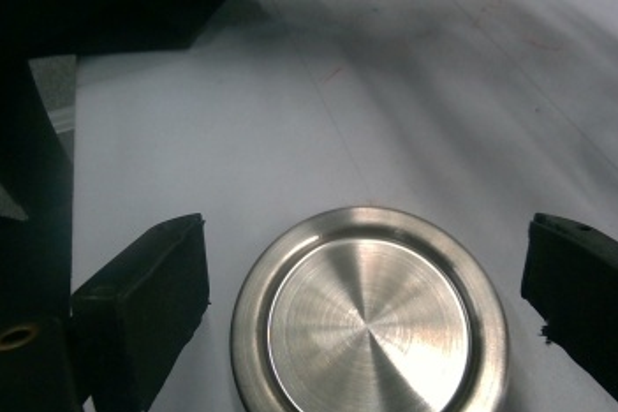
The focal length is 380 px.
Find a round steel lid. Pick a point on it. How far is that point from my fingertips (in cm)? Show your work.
Where the fingertips would meet: at (360, 233), depth: about 11.2 cm
Round steel lid: at (370, 331), depth: about 9.9 cm
Forward = object depth - fingertip depth = 9.9 - 11.2 = -1.3 cm
Right of the fingertips: about 0.2 cm
Down from the fingertips: about 2.5 cm
Distance = sqrt(forward^2 + right^2 + down^2) = sqrt((-1.3)^2 + 0.2^2 + 2.5^2) = 2.8 cm
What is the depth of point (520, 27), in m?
0.20
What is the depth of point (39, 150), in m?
0.34
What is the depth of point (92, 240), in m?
0.14
